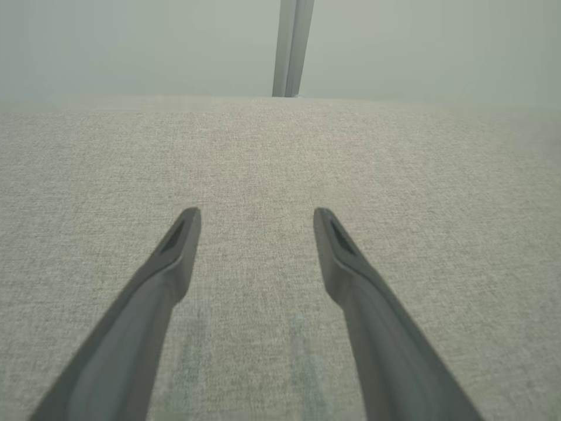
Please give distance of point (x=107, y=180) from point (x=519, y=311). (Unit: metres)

0.274 m

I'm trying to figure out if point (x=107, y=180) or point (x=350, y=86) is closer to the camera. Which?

point (x=107, y=180)

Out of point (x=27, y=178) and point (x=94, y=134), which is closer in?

point (x=27, y=178)

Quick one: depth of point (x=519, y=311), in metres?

0.168 m

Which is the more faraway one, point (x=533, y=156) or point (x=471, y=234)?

point (x=533, y=156)

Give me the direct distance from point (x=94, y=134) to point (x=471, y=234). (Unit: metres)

0.314 m

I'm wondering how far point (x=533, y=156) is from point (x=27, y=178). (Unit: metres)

0.460 m

